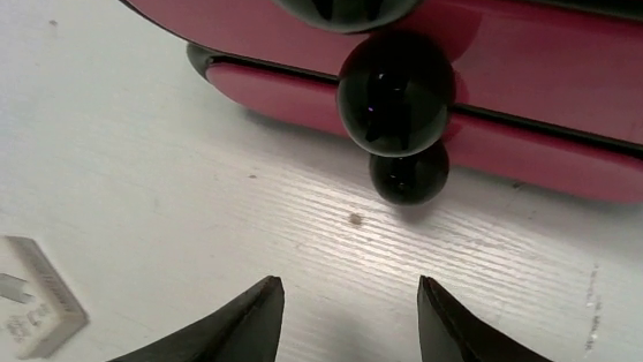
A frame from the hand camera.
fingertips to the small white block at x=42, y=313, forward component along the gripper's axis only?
roughly 2.3 cm

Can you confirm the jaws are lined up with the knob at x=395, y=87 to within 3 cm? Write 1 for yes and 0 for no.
0

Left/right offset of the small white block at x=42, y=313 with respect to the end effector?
left: 14.9 cm

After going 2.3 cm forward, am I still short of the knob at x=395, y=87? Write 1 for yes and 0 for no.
0

